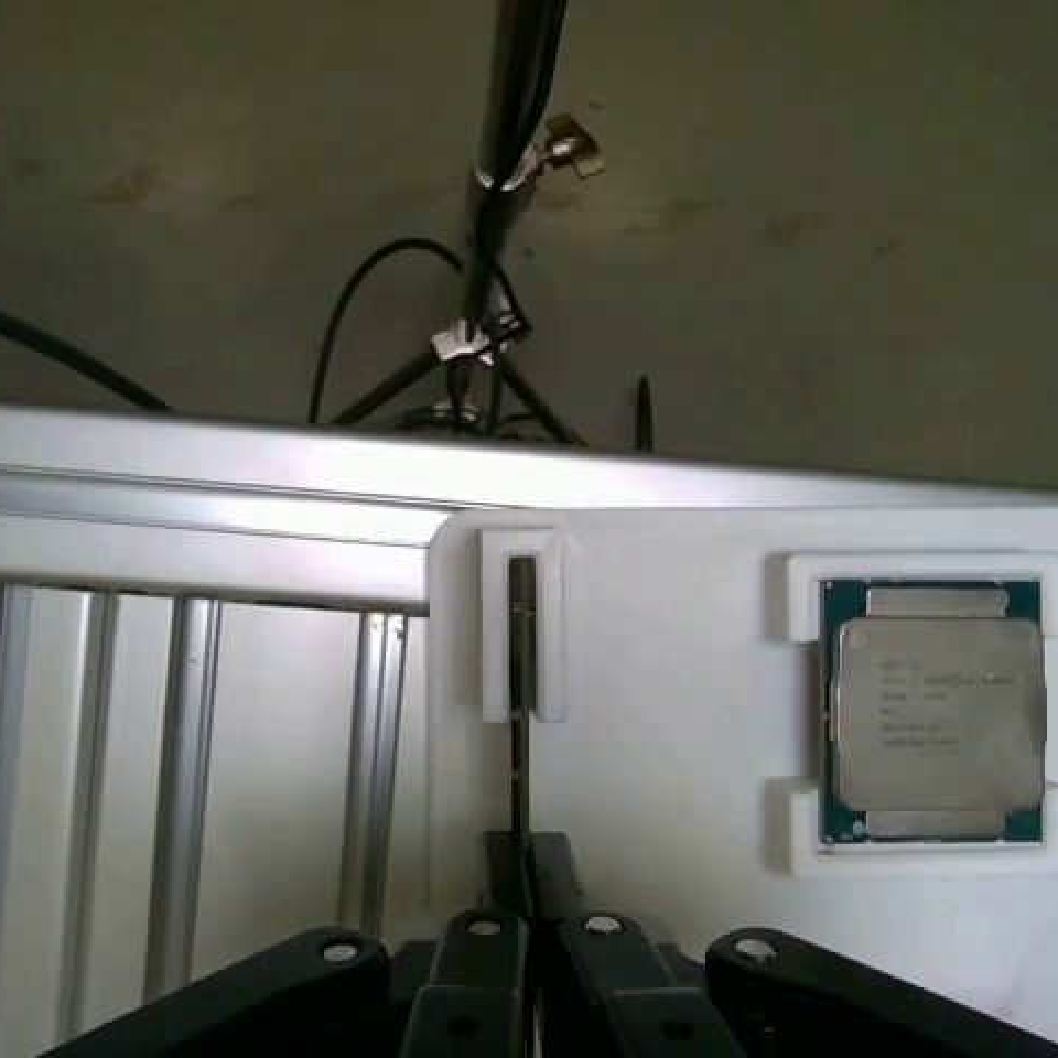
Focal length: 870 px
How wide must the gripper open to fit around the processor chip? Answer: 4.3 cm
